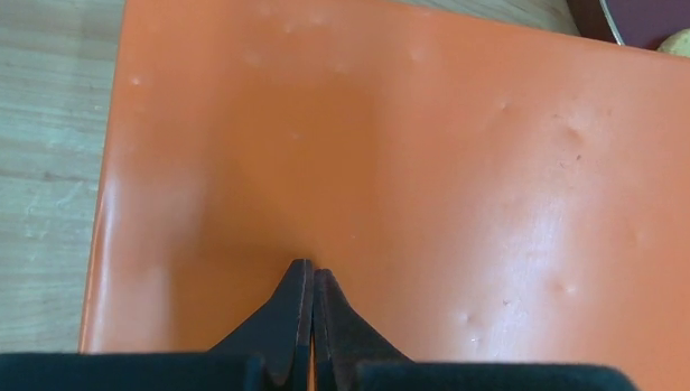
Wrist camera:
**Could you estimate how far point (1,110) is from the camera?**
Around 18.0 centimetres.

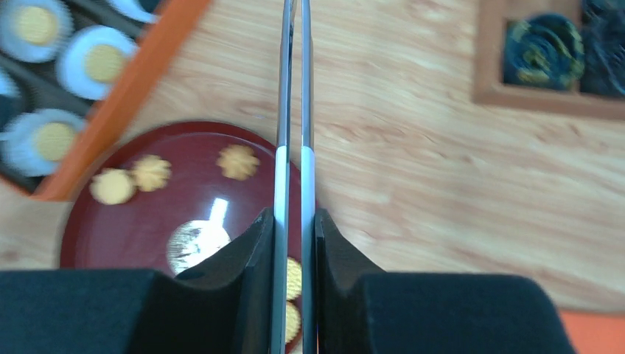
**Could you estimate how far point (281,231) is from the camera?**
Around 12.5 centimetres.

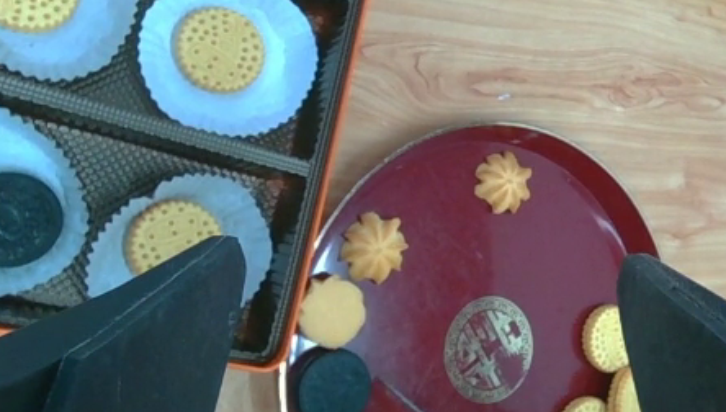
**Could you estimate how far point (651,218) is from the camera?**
Around 54.1 centimetres.

